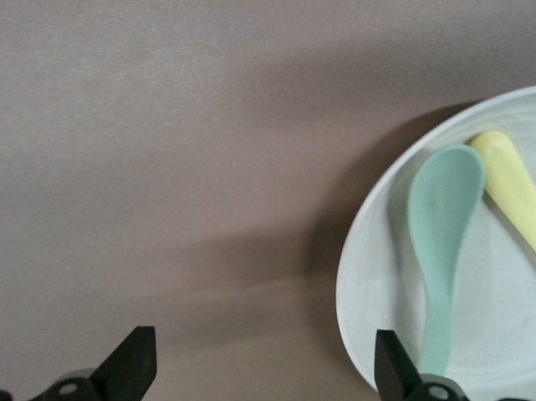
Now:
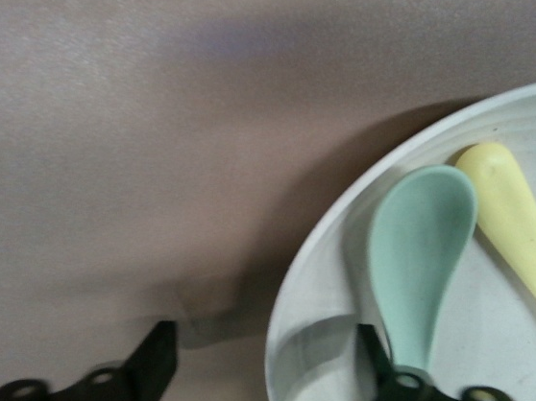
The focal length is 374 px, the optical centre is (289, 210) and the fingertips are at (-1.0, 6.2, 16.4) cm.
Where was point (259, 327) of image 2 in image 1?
[327, 267]
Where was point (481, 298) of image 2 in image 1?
[491, 250]
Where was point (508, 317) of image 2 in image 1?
[513, 266]
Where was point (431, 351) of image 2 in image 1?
[454, 293]
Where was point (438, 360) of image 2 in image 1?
[460, 302]
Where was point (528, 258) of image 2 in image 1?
[526, 217]
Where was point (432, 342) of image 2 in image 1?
[455, 285]
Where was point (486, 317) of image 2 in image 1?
[496, 265]
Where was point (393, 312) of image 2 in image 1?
[425, 257]
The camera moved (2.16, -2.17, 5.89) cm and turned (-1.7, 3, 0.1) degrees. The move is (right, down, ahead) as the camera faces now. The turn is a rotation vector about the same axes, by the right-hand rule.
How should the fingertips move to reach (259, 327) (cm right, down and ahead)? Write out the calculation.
Same point in image 1: (327, 267)
Lens distortion: small
With the camera's turn undone = (327, 267) rotated by (1.7, -3, -0.1) degrees = (307, 255)
Shift in y = 255 - 327 = -72 px
Pixels from centre = 255 - 210 = 45 px
Depth = (focal length * move down - pixels from centre * move ahead) / shift = (374 * (-2.17) - 45 * 5.89) / (-72) = (-811.58 - 265.05) / (-72) = -1076.63 / (-72) = 15.0 cm
Right of the camera = (x - centre x) * depth / focal length = (259 - 289) * 15.0 / 374 = -1.2 cm
Down from the camera = (y - centre y) * depth / focal length = (327 - 210) * 15.0 / 374 = 4.7 cm
Offset = (right, down, depth) - fingertips = (-1.2, 4.7, 15.0) - (-1.0, 6.2, 16.4) = (-0.2, -1.5, -1.4) cm
Between the fingers? maybe
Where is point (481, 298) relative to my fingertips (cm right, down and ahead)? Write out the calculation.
Same point in image 1: (491, 250)
Lens distortion: small
With the camera's turn undone = (491, 250) rotated by (1.7, -3, -0.1) degrees = (466, 238)
Shift in y = 238 - 298 = -60 px
Pixels from centre = 238 - 210 = 28 px
Depth = (focal length * move down - pixels from centre * move ahead) / shift = (374 * (-2.17) - 28 * 5.89) / (-60) = (-811.58 - 164.92) / (-60) = -976.5 / (-60) = 16.3 cm
Right of the camera = (x - centre x) * depth / focal length = (481 - 289) * 16.3 / 374 = 8.4 cm
Down from the camera = (y - centre y) * depth / focal length = (298 - 210) * 16.3 / 374 = 3.8 cm
Offset = (right, down, depth) - fingertips = (8.4, 3.8, 16.3) - (-1.0, 6.2, 16.4) = (9.4, -2.4, -0.1) cm
Between the fingers? no
